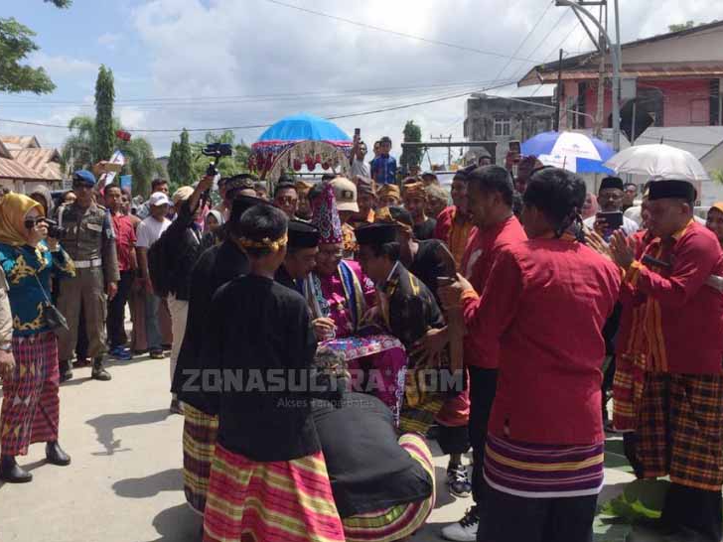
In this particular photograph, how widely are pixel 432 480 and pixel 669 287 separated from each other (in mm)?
1487

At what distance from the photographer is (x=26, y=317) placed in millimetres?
5158

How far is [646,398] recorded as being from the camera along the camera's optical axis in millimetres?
4357

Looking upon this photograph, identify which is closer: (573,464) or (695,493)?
(573,464)

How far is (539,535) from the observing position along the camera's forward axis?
3.05 meters

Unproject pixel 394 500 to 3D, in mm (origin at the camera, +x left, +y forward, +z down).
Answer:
(-145, 3369, 1010)

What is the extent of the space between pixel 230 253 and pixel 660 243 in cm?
229

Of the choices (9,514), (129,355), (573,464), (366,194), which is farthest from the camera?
(129,355)

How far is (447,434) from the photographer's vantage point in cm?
480

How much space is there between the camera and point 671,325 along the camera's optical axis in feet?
13.5

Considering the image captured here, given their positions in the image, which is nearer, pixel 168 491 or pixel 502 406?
pixel 502 406

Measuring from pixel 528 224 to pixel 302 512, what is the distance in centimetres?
147

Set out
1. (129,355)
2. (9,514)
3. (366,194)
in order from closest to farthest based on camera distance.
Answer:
(9,514) → (366,194) → (129,355)

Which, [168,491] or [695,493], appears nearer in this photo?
[695,493]

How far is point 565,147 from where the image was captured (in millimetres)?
10799

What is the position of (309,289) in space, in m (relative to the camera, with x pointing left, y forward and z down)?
(0.27, 3.90, 0.09)

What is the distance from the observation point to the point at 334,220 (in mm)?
4103

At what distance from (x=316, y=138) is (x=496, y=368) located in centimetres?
896

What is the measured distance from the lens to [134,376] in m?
8.48

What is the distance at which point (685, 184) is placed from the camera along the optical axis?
13.1ft

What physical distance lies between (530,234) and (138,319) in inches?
294

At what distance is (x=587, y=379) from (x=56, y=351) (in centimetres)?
393

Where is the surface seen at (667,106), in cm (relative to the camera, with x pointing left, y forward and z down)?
(-1354, 3429, -727)
